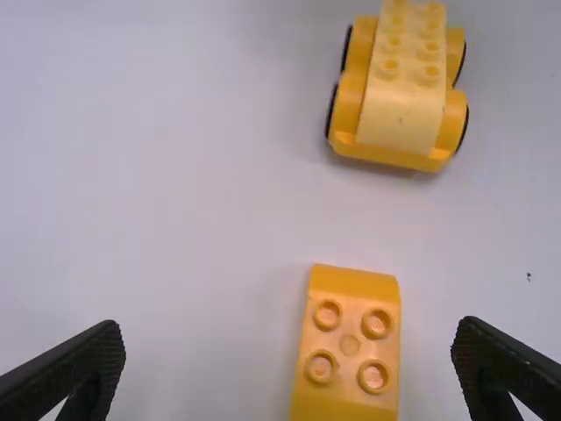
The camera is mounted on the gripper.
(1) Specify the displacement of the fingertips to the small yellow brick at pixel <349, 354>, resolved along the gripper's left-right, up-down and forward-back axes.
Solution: Right 19 mm / down 13 mm / forward 6 mm
